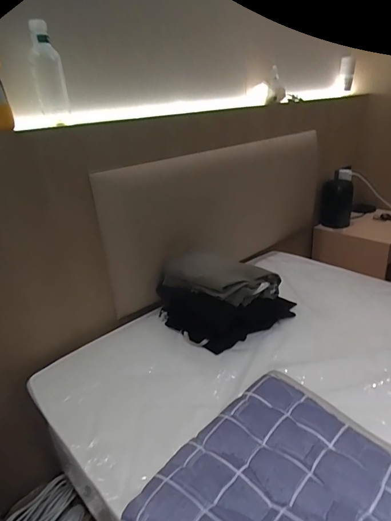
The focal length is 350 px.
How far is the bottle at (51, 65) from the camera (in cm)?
98.3
